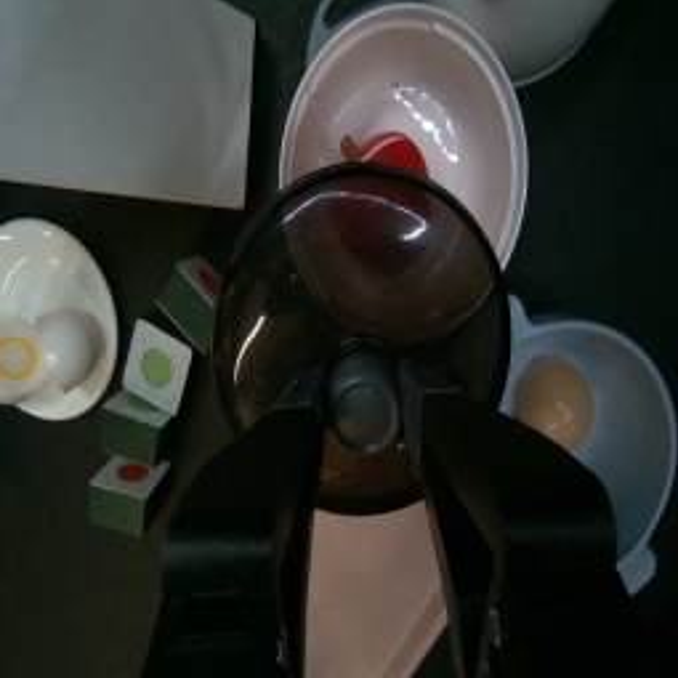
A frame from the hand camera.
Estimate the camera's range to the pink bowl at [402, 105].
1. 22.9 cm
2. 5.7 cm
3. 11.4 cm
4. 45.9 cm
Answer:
1
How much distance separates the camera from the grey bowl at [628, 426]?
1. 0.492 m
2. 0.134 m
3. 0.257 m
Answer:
3
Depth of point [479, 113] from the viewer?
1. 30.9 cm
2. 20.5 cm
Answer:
2
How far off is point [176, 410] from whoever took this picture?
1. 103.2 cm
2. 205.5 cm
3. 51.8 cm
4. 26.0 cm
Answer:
4
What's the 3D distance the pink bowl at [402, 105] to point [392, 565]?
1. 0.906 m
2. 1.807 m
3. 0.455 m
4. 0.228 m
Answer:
4
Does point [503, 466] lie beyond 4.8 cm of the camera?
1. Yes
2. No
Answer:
1
